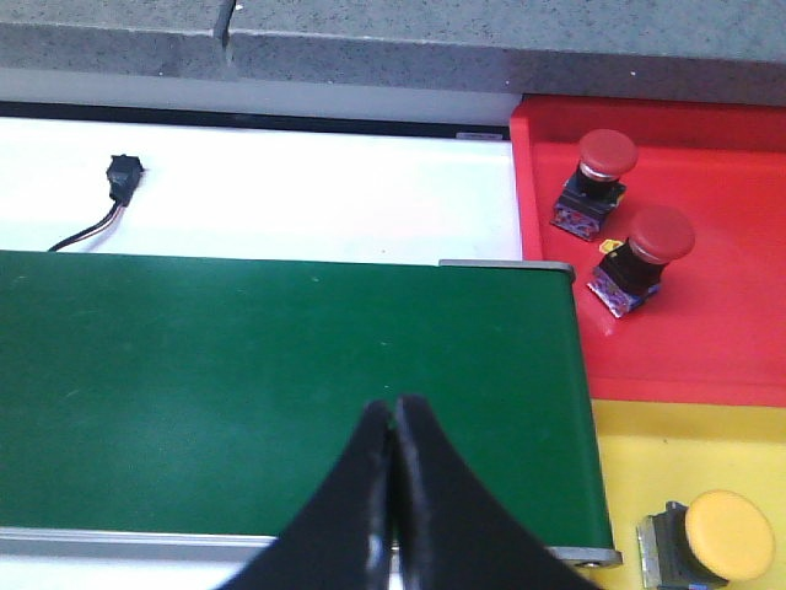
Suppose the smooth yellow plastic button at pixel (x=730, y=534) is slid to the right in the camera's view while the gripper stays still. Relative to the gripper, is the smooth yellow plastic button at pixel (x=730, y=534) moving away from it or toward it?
Away from it
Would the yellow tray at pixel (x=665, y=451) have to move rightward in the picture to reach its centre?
No
